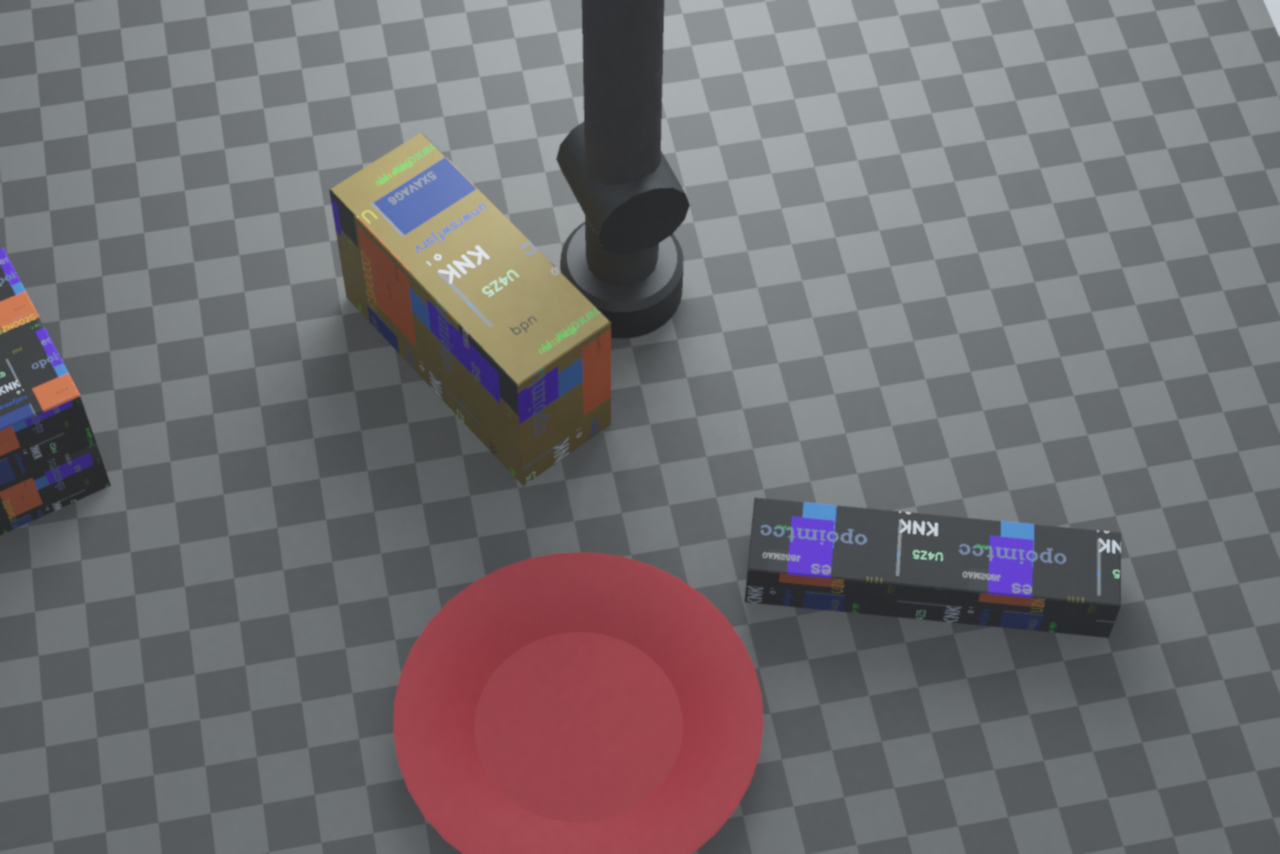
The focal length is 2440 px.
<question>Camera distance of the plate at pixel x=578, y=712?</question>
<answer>1.28 meters.</answer>
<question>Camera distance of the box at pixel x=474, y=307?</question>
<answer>1.29 meters.</answer>
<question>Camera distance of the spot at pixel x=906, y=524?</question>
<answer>1.30 meters.</answer>
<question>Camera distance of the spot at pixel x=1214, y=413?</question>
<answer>1.39 meters.</answer>
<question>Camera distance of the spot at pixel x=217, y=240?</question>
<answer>1.44 meters.</answer>
